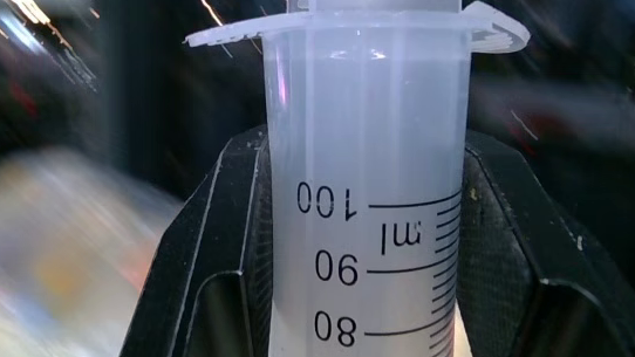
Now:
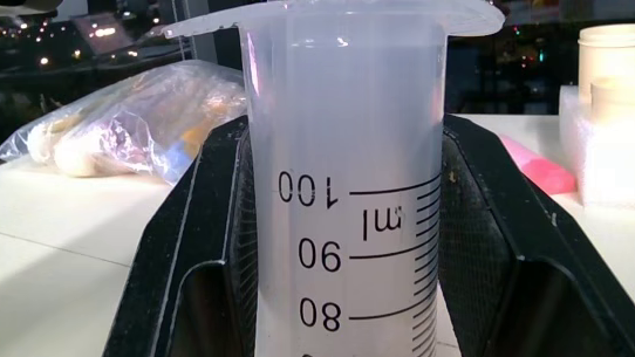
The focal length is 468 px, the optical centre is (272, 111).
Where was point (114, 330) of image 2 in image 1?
on the gripper
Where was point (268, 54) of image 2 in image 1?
moved
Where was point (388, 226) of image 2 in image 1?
moved
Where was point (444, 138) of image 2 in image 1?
on the gripper
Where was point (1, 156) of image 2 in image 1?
out of view
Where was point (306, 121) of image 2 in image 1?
moved
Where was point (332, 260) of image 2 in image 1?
moved
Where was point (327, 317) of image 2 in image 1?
moved
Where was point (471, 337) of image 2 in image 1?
on the gripper
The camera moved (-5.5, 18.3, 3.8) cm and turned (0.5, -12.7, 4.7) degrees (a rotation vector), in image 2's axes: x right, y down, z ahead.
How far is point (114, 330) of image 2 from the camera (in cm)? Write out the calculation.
In image 1: it moves with the camera, so can't triangulate
Depth by eye: about 5.5 cm
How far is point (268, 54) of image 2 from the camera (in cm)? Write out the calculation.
In image 1: it moved, so can't triangulate
Depth by eye: about 7.2 cm
